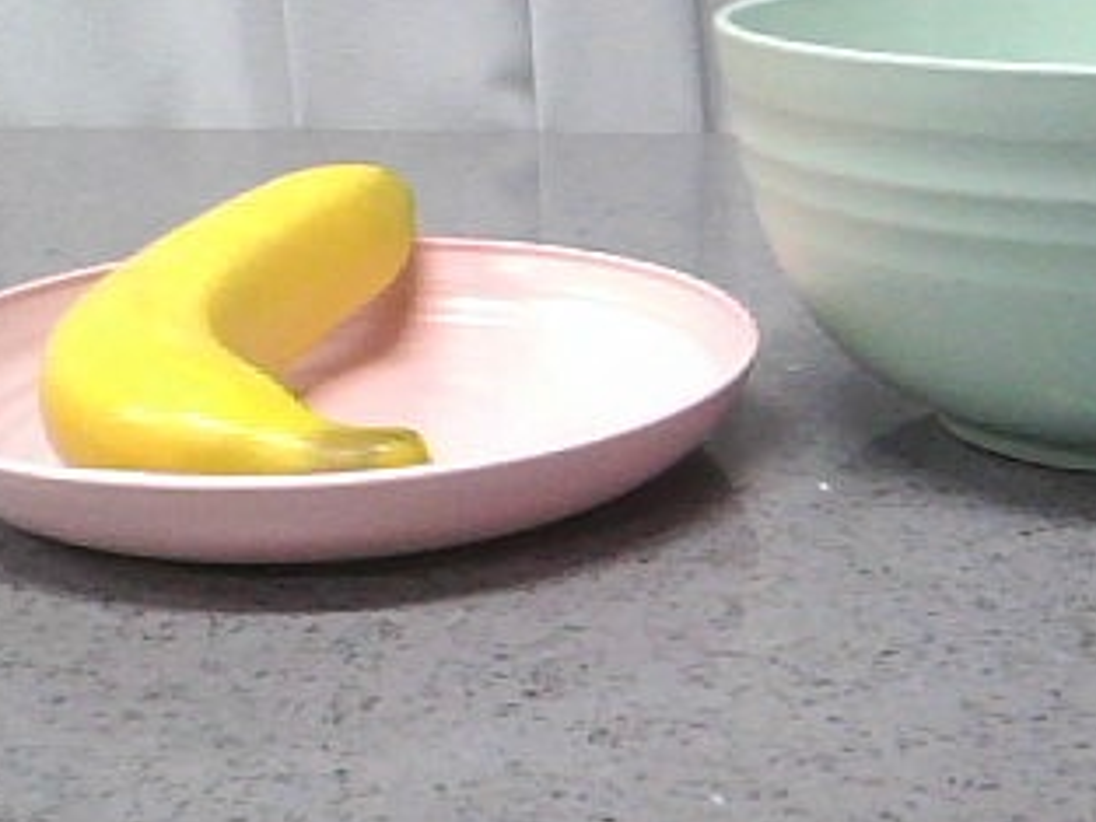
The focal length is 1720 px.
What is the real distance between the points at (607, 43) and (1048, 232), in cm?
54.1
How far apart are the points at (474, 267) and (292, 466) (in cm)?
18.1
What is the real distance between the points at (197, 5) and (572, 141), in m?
0.192
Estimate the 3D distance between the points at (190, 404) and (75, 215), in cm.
60.5
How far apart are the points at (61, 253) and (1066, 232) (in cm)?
69.0
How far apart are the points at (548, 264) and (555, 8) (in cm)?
37.7
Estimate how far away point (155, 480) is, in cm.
31.4
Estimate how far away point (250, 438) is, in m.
0.324
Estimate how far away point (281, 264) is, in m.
0.414
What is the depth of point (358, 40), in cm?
82.1
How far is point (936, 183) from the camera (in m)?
0.334
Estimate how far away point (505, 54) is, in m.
0.826
